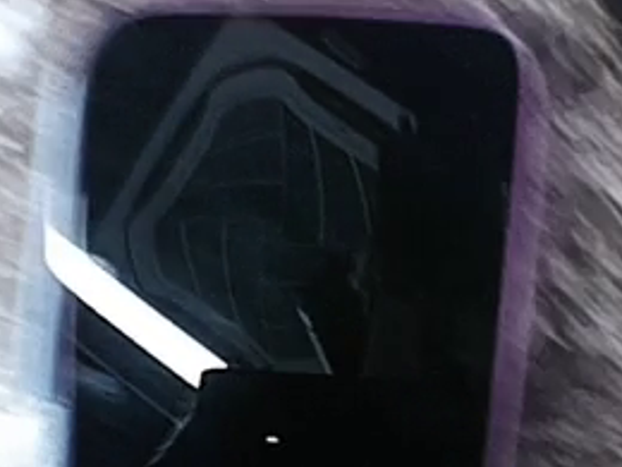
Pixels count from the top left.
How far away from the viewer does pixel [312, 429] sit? 13.2 cm
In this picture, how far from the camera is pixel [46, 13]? 14.2 cm
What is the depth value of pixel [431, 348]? 13.0 cm
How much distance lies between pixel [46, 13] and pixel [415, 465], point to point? 10.3 cm
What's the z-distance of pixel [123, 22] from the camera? 13.7 cm
